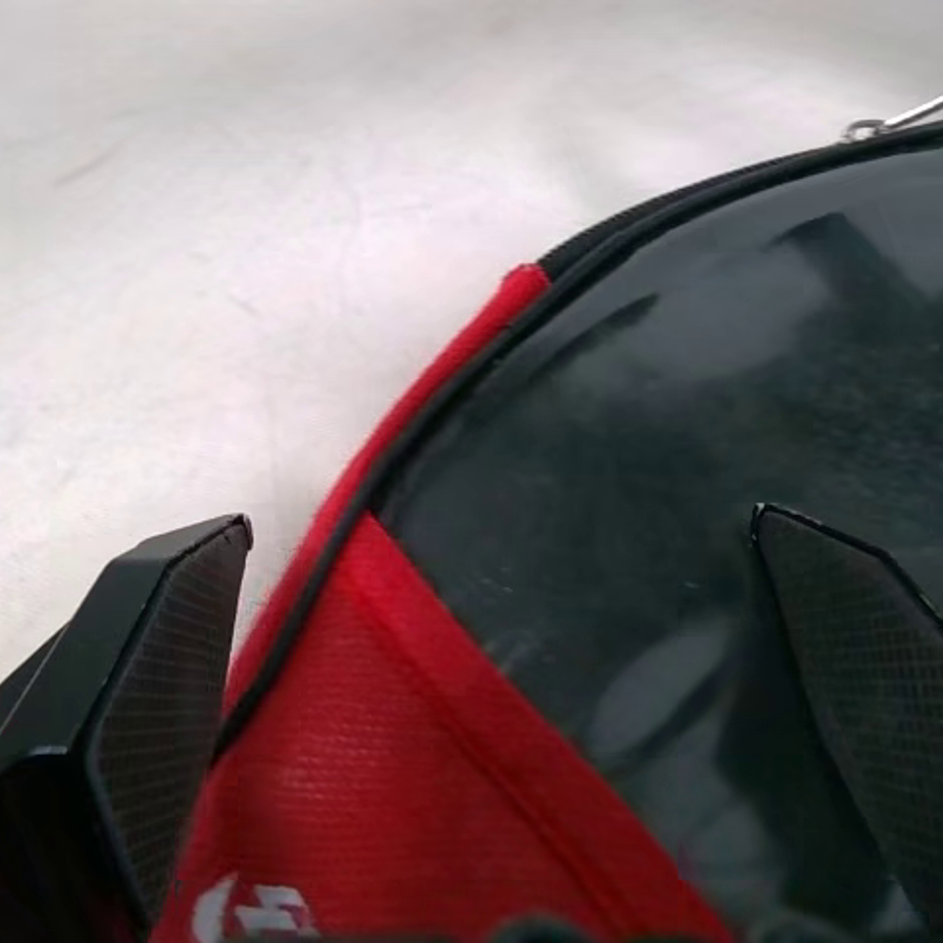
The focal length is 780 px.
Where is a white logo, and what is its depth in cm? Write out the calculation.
Position in the image: (266, 908)
Edges: (196, 910), (306, 903)
Size in pixels = sqrt((306 - 196)^2 + (910 - 903)^2) = 110 px
Physical size ≈ 1.3 cm
Distance from the camera = focal length * physical size / size in pixels = 780 * 1.3 / 110 = 9.2 cm
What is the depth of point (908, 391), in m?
0.116
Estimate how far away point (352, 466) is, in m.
0.112
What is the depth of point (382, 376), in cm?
14.0
